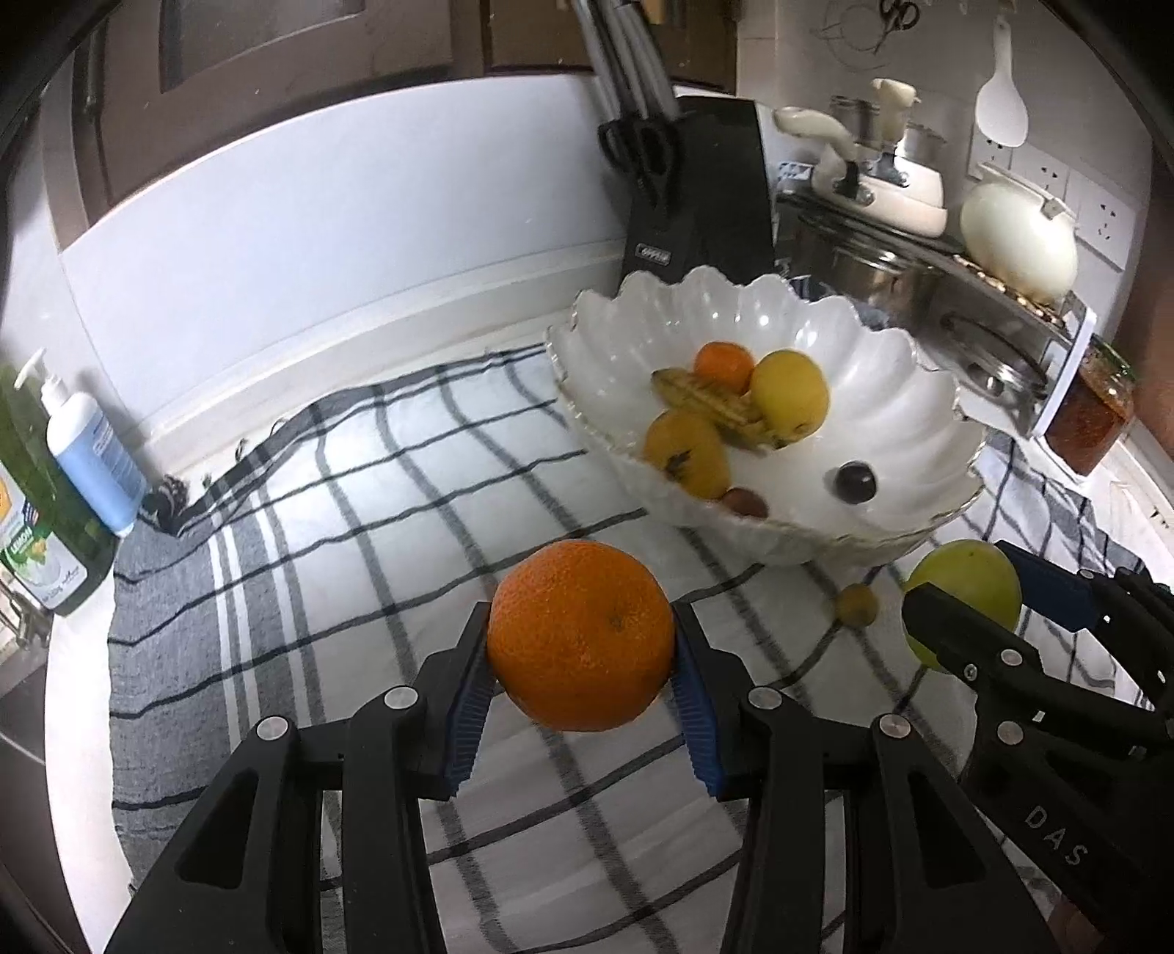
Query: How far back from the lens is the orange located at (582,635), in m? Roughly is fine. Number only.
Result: 0.09
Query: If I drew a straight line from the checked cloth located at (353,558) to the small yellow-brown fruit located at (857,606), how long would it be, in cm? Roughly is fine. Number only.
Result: 27
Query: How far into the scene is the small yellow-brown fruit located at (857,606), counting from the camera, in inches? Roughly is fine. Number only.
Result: 7
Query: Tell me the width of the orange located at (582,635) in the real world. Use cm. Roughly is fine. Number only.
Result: 4
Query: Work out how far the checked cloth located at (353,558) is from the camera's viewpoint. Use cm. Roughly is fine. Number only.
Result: 24
